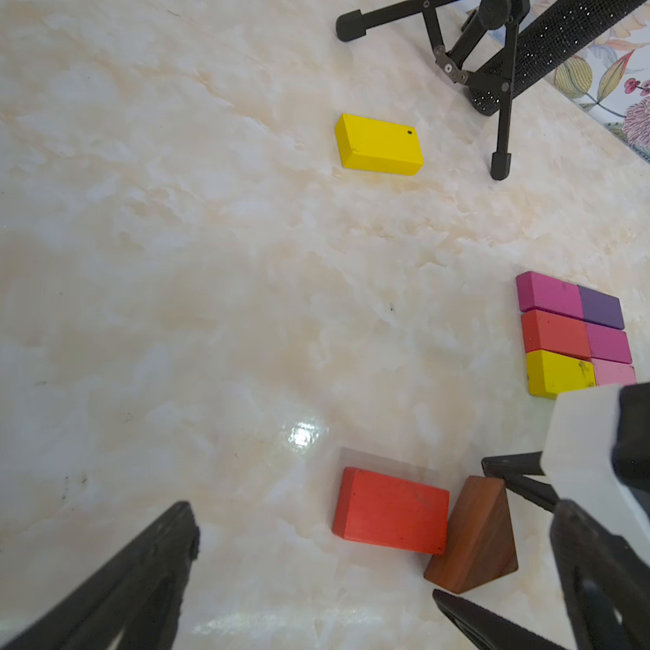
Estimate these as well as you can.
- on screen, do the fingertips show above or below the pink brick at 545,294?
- below
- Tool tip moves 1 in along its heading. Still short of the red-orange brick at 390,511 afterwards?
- yes
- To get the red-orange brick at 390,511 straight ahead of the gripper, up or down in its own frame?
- down
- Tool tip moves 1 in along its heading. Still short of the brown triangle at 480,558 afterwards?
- yes
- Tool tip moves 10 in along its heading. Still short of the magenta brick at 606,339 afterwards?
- no
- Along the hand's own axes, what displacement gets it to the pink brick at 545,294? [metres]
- 0.134 m right, 0.028 m down, 0.203 m forward
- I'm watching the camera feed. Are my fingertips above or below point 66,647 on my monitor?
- above
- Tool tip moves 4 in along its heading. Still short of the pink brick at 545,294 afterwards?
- yes
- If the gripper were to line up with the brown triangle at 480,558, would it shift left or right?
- right
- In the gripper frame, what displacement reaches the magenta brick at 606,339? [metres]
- 0.197 m right, 0.070 m down, 0.208 m forward
